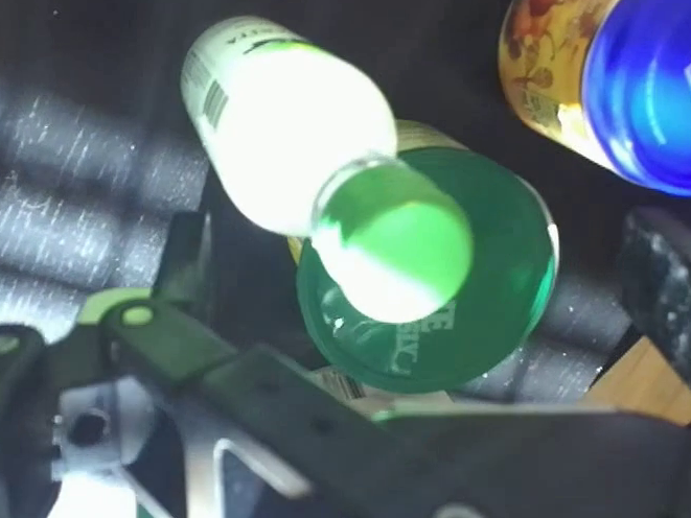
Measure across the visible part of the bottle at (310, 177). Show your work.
Actual size: about 4.2 cm
Opposite edges: (250, 219), (394, 120)
Size in the image = sqrt((394 - 250)^2 + (219 - 120)^2) = 175 px
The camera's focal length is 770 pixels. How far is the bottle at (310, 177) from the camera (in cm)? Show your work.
Distance from the camera = focal length * actual size / size in the image = 770 * 4.2 / 175 = 18.5 cm
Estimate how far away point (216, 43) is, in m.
0.248
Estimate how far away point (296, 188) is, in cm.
17.2
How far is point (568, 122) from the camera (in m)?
0.268
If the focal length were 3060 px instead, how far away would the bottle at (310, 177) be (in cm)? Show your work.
Distance from the camera = focal length * actual size / size in the image = 3060 * 4.2 / 175 = 73.4 cm
